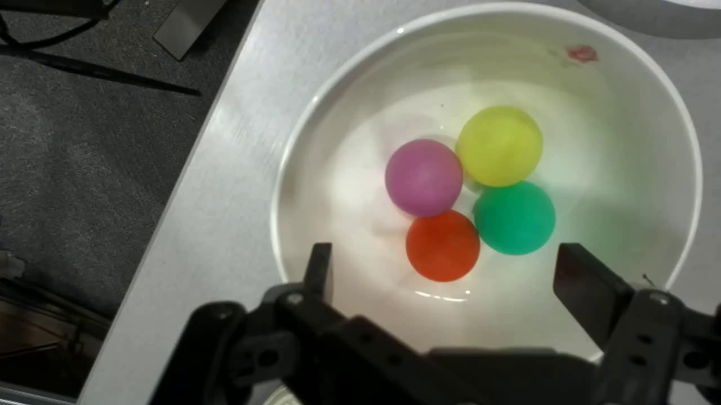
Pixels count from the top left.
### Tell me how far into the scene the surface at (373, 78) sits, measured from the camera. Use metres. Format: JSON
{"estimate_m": 0.175}

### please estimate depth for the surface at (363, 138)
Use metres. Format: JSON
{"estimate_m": 0.220}

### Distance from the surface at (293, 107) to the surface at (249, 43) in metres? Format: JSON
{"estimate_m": 0.040}

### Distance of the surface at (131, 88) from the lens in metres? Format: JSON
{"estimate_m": 1.011}

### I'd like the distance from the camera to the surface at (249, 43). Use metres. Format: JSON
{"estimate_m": 0.223}

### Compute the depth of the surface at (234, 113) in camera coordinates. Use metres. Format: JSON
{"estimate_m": 0.236}

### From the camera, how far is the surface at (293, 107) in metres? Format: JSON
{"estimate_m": 0.236}

